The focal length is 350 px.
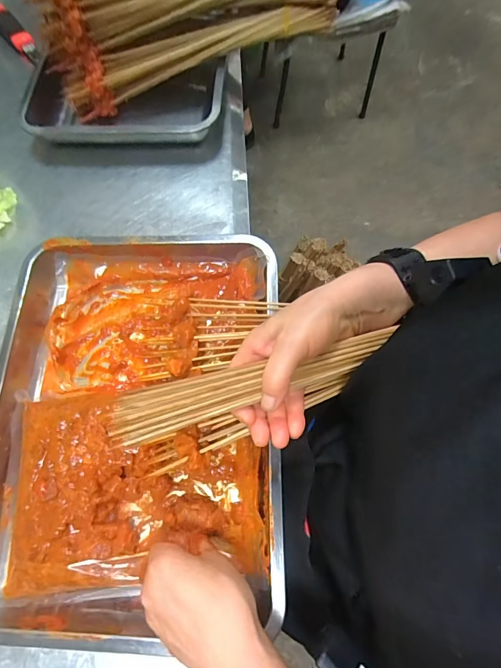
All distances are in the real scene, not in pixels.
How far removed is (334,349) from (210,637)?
0.721ft

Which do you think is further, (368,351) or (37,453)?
(37,453)

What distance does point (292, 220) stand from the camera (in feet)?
4.253

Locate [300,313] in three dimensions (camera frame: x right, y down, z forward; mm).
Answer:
(36, -15, 268)

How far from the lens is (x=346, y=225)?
4.207 feet

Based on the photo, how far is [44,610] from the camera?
28.7 cm

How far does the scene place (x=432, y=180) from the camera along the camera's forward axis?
1.330 m

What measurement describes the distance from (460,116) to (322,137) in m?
0.544

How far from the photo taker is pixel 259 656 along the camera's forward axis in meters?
0.215

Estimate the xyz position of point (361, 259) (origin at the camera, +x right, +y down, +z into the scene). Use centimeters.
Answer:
(37.7, -25.5, 125.7)

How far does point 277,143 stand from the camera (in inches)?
54.24

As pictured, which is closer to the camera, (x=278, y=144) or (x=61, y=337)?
(x=61, y=337)

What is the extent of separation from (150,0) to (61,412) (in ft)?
1.747

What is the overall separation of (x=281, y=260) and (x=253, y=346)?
98.0cm

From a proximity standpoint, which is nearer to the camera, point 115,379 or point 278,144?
point 115,379

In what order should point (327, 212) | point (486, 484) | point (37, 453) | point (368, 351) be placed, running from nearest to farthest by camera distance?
point (486, 484) → point (368, 351) → point (37, 453) → point (327, 212)

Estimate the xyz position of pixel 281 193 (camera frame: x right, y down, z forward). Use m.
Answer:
(0.107, -0.517, 1.333)

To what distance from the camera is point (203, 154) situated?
0.549 meters

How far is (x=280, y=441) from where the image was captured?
0.898 ft

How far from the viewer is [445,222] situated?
1.266m

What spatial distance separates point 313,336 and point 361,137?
1.416 m

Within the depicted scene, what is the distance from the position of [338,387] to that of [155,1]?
21.47 inches

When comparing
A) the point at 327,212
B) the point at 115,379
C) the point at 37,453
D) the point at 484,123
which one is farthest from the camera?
the point at 484,123
